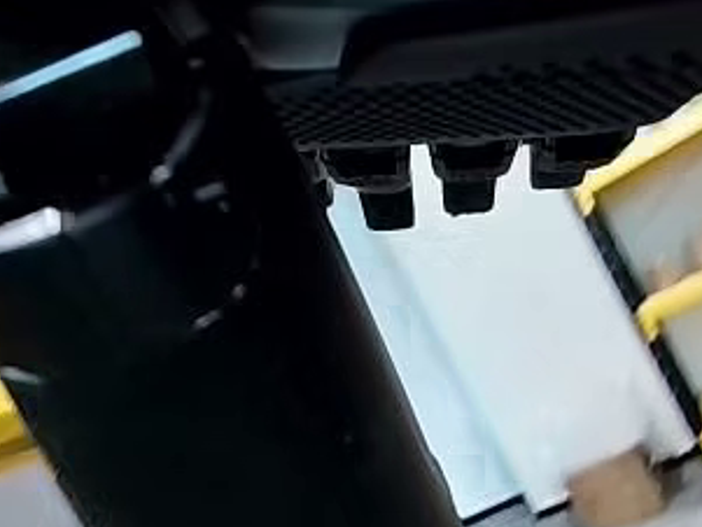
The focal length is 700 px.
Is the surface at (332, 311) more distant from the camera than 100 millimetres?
No.
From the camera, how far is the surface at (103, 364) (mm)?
50 millimetres.
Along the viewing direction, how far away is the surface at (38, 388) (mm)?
51 millimetres.
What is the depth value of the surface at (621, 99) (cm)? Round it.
7 centimetres.
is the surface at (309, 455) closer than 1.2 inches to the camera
No.
